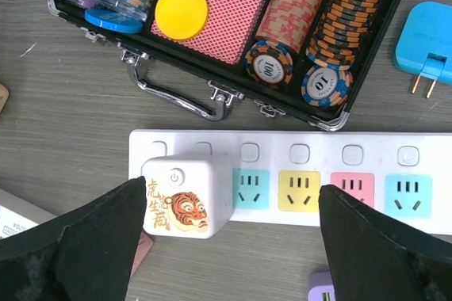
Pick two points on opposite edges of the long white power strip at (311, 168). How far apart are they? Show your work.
True size ≈ 7.6 cm
Edge pixels: (310, 225), (312, 132)
Size in the image = √((312 - 310)² + (225 - 132)²) = 93 px
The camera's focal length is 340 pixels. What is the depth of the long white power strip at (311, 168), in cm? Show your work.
Depth = focal length · true size / size in the image = 340 · 7.6 / 93 = 27.8 cm
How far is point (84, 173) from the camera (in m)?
0.36
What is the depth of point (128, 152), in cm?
35.0
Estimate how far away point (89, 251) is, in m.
0.09
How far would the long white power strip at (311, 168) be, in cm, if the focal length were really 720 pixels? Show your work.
Depth = focal length · true size / size in the image = 720 · 7.6 / 93 = 58.8 cm
